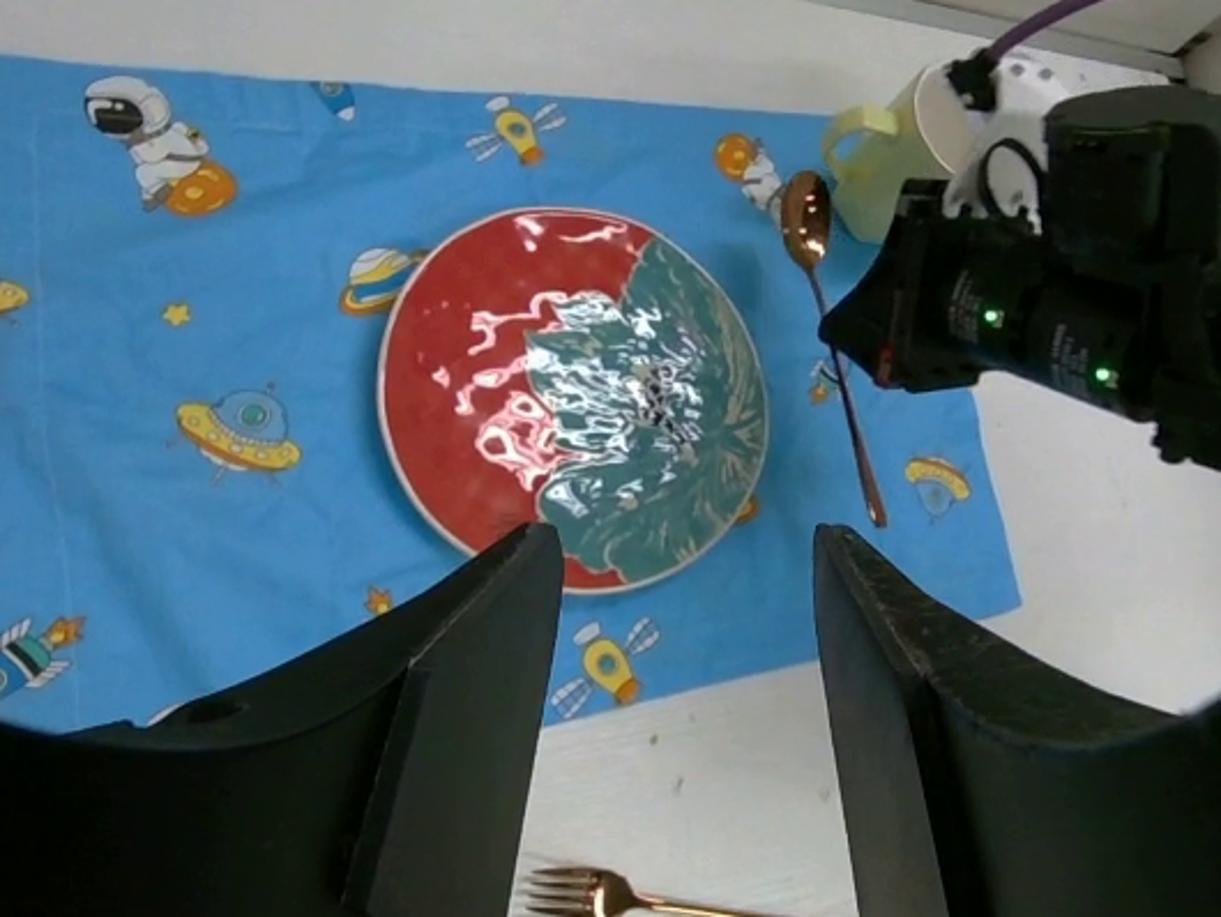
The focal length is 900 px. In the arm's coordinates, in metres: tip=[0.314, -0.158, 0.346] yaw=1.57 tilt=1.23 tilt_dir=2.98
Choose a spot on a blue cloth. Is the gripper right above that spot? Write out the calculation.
Blue cloth: at (153, 577)
Where the gripper would land: (428, 664)
Gap right in the image ≈ -0.124 m
Gap up in the image ≈ 0.035 m
Image right, in the arm's axes = (cos(yaw), sin(yaw)) = (cos(1.57), sin(1.57)) = (0.001, 1.000)
Image up, in the arm's axes = (-sin(yaw), cos(yaw)) = (-1.000, 0.001)
Move = gap right · image right + gap up · image up = -0.124 · (0.001, 1.000) + 0.035 · (-1.000, 0.001) = (-0.035, -0.124) m
Goal = tip + move = (0.314, -0.158) + (-0.035, -0.124) = (0.279, -0.282) m
Length of the move = √((-0.035)² + (-0.124)²) = 0.129 m
Lined up (within 0.02 m)? 0.129 ≥ 0.02, so no
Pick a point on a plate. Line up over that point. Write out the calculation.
Plate: at (567, 376)
Where the gripper would land: (428, 664)
Gap right in the image ≈ 0.059 m
Gap up in the image ≈ 0.155 m
Image right, in the arm's axes = (cos(yaw), sin(yaw)) = (cos(1.57), sin(1.57)) = (0.001, 1.000)
Image up, in the arm's axes = (-sin(yaw), cos(yaw)) = (-1.000, 0.001)
Move = gap right · image right + gap up · image up = 0.059 · (0.001, 1.000) + 0.155 · (-1.000, 0.001) = (-0.155, 0.059) m
Goal = tip + move = (0.314, -0.158) + (-0.155, 0.059) = (0.159, -0.099) m
Length of the move = √((-0.155)² + 0.059²) = 0.166 m
Already lined up (within 0.02 m)? 0.166 ≥ 0.02, so no
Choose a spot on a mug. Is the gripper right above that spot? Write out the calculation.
Mug: at (922, 134)
Where the gripper would land: (428, 664)
Gap right in the image ≈ 0.232 m
Gap up in the image ≈ 0.293 m
Image right, in the arm's axes = (cos(yaw), sin(yaw)) = (cos(1.57), sin(1.57)) = (0.001, 1.000)
Image up, in the arm's axes = (-sin(yaw), cos(yaw)) = (-1.000, 0.001)
Move = gap right · image right + gap up · image up = 0.232 · (0.001, 1.000) + 0.293 · (-1.000, 0.001) = (-0.293, 0.232) m
Goal = tip + move = (0.314, -0.158) + (-0.293, 0.232) = (0.021, 0.074) m
Length of the move = √((-0.293)² + 0.232²) = 0.374 m
Lined up (within 0.02 m)? 0.374 ≥ 0.02, so no
